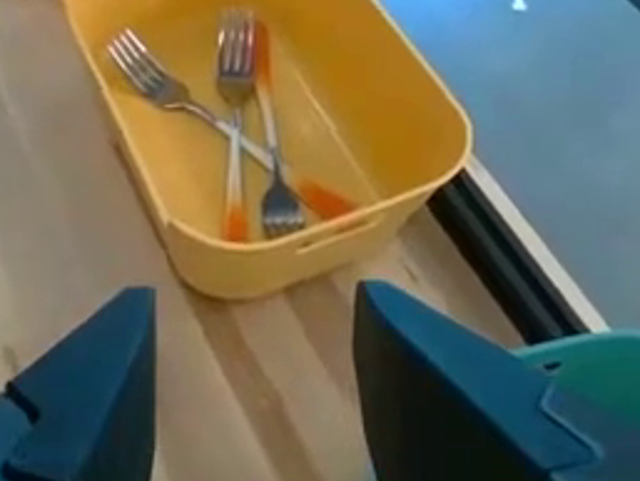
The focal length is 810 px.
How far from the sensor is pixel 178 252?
1.181ft

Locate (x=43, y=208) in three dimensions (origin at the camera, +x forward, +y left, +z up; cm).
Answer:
(40.0, 14.3, 1.6)

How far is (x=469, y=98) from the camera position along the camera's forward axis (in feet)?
5.550

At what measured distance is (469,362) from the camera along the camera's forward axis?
84mm

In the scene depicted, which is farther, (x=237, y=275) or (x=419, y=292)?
(x=419, y=292)

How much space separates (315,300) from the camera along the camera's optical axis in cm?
40.5

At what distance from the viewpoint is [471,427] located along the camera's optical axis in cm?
7.4

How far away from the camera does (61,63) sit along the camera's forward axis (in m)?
0.449

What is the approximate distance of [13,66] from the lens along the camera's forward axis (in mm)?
442

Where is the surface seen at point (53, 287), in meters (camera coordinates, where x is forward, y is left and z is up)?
(0.380, 0.130, -0.023)

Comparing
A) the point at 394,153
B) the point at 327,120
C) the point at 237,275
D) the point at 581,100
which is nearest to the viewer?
the point at 237,275

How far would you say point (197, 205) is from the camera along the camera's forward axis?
1.366 feet

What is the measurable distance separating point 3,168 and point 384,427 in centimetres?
36.1

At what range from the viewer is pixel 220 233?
1.349ft

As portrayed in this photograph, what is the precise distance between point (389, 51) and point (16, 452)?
1.191 ft

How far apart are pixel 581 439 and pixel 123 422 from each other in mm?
38

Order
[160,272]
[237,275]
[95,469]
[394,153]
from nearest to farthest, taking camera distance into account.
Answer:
[95,469], [237,275], [160,272], [394,153]

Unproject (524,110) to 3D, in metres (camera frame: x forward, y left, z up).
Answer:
(1.695, -0.400, 0.263)

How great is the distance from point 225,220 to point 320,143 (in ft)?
0.241

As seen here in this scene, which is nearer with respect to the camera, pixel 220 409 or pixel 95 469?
pixel 95 469

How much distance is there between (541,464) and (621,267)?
5.155ft

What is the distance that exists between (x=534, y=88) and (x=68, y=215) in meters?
1.475

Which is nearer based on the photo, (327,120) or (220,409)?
(220,409)
